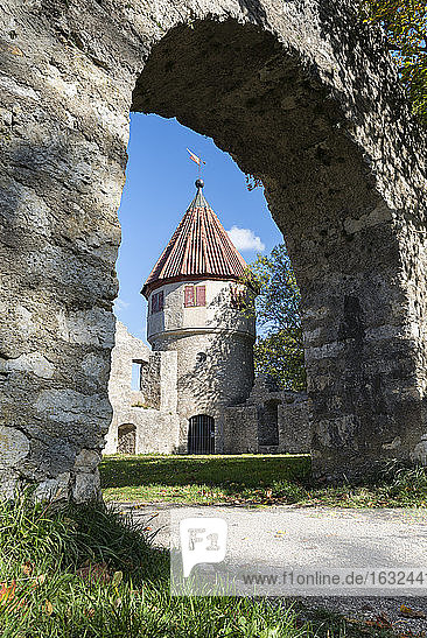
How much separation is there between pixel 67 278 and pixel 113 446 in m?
17.5

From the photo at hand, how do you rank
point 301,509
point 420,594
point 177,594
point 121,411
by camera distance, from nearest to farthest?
point 177,594 → point 420,594 → point 301,509 → point 121,411

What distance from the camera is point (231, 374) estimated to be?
74.5 feet

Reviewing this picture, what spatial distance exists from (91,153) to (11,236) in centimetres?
66

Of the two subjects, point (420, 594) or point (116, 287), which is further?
point (116, 287)

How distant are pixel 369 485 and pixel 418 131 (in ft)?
13.2

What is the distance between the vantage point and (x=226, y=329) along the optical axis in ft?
75.0

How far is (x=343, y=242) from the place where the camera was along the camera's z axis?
5389mm

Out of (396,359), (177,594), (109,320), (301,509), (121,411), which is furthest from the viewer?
(121,411)

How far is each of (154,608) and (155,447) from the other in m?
19.7

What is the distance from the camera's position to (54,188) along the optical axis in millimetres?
2404

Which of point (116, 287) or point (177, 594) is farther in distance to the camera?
point (116, 287)

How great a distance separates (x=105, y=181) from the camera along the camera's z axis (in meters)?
2.62

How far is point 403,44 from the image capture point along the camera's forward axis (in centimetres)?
573

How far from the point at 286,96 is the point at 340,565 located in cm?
383

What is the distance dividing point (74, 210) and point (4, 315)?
644 mm

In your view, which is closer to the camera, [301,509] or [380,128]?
[301,509]

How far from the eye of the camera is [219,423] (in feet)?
72.2

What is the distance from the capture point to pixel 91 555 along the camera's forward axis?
1883 millimetres

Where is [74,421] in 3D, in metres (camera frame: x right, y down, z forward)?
(-0.62, 0.45, 2.28)

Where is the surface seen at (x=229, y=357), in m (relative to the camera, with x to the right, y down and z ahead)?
(0.70, 1.70, 22.77)

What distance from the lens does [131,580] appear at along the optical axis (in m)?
1.75

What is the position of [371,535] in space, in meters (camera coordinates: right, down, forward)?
(0.91, 1.25, 2.97)
